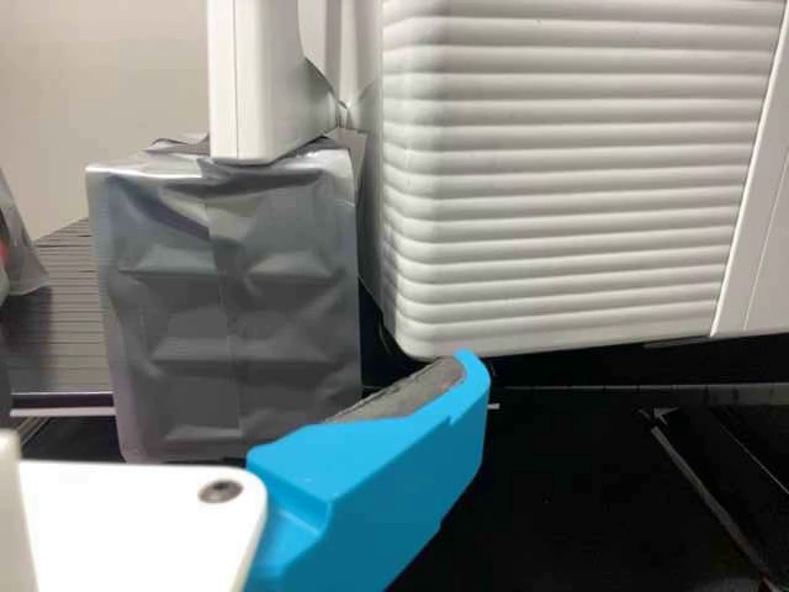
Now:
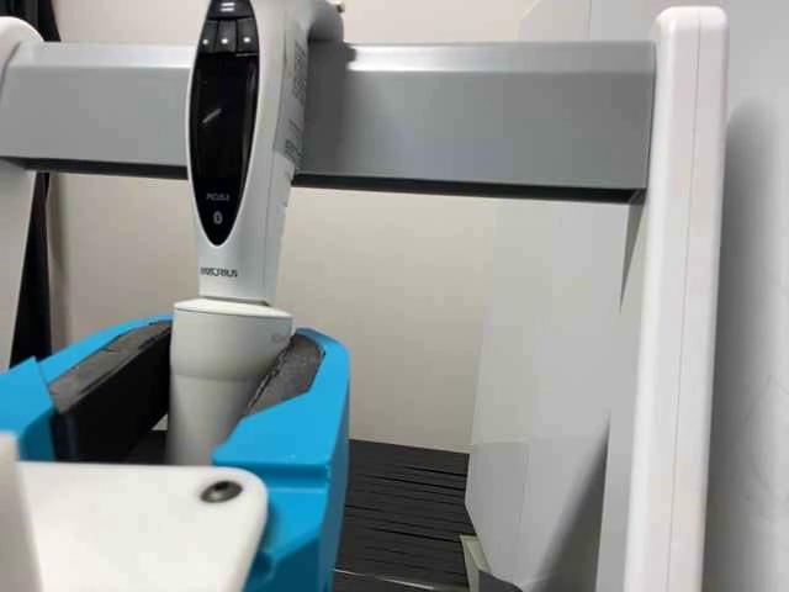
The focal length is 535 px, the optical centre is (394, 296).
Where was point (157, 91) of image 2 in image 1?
out of view
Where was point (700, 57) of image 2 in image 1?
out of view
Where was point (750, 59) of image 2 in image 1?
out of view
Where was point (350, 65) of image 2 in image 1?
out of view
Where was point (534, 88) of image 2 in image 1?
out of view
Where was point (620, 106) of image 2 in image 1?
out of view
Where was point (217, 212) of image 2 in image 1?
out of view
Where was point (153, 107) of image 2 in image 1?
out of view
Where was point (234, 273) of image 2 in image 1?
out of view
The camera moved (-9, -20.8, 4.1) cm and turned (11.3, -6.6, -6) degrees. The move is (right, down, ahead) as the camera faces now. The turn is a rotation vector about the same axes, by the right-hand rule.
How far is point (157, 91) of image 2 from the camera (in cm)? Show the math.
Match in image 1: out of view, so can't triangulate
Estimated depth ~ 20.7 cm
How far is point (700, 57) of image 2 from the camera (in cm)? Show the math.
Match in image 1: out of view, so can't triangulate
Estimated depth ~ 16.8 cm
